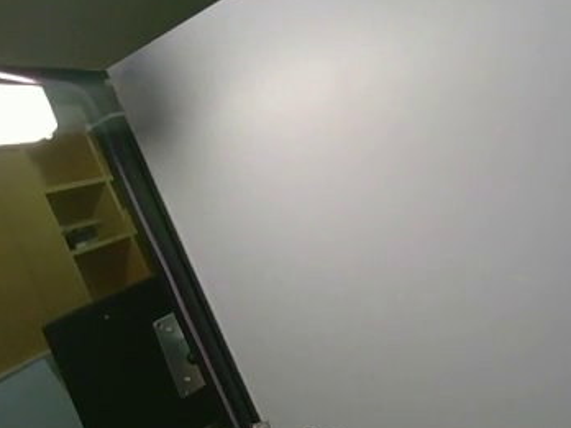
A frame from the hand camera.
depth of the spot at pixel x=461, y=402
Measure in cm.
About 64 centimetres.
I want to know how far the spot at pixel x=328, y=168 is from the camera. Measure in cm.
Its depth is about 64 centimetres.
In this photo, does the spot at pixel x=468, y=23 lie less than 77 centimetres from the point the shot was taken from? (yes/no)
Yes
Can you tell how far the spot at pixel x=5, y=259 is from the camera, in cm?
Roughly 381 centimetres from the viewpoint.
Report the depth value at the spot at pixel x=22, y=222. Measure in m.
Roughly 3.98 metres.
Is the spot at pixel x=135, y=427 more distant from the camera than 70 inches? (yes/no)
No
